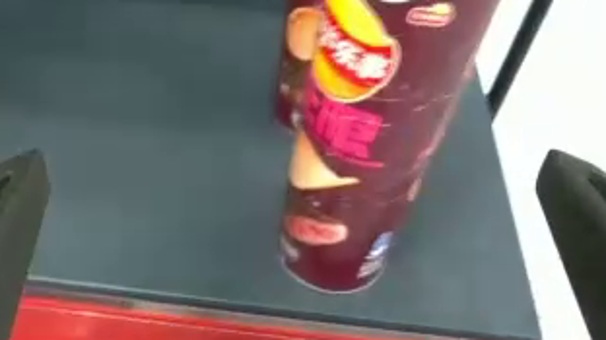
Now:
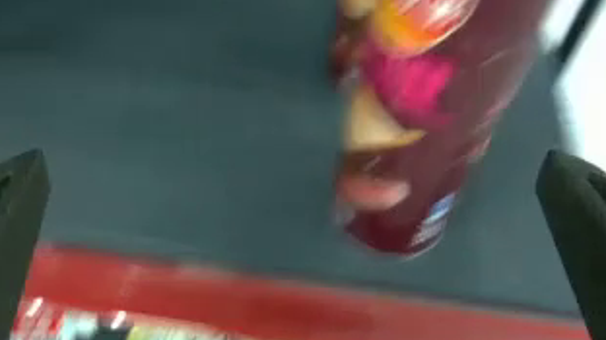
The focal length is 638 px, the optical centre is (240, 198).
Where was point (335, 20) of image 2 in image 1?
[282, 62]
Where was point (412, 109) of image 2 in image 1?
[347, 156]
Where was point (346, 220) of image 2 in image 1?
[290, 258]
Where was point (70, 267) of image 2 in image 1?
[27, 306]
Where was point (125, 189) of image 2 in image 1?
[78, 232]
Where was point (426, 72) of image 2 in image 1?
[356, 124]
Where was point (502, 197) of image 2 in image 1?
[439, 231]
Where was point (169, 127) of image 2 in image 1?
[122, 169]
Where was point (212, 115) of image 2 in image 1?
[163, 157]
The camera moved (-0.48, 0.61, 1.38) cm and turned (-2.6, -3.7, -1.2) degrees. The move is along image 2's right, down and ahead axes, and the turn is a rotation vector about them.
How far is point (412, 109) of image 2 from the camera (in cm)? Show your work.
Match in image 1: (347, 156)
Lens distortion: small
Corrected for the turn = (347, 156) rotated by (2.6, 3.7, 1.2) degrees = (392, 129)
Parallax in x = 392 - 412 = -20 px
Pixels from centre = 392 - 240 = 152 px
Depth = (focal length * move right - pixels from centre * move ahead) / parallax = (638 * (-0.48) - 152 * 1.38) / (-20) = (-306.24 - 209.76) / (-20) = -516 / (-20) = 25.8 cm
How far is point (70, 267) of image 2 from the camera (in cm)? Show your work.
Match in image 1: (27, 306)
Lens distortion: small
Corrected for the turn = (27, 306) rotated by (2.6, 3.7, 1.2) degrees = (71, 271)
Parallax in y = 271 - 267 = 4 px, too small to triangulate
Estimated depth ≈ 34.4 cm
